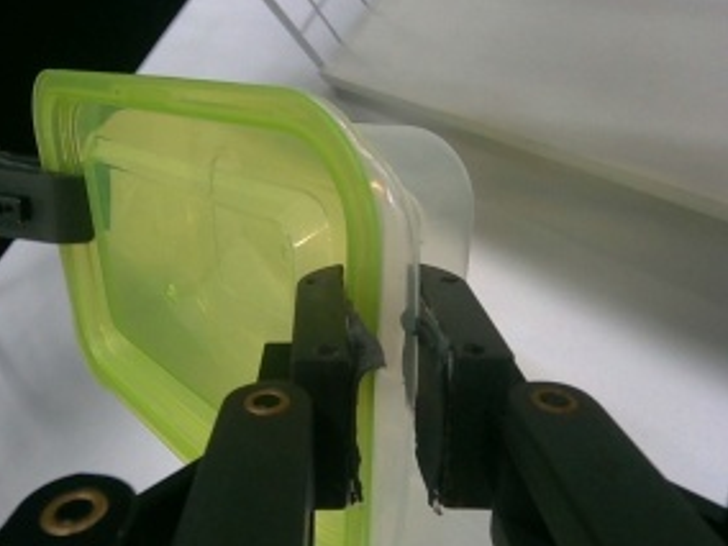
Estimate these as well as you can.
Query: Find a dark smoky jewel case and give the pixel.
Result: This photo doesn't show any dark smoky jewel case.
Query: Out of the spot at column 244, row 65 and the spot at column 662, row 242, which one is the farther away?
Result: the spot at column 244, row 65
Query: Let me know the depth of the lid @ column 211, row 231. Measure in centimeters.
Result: 16.7cm
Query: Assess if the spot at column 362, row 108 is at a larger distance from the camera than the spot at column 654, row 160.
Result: yes
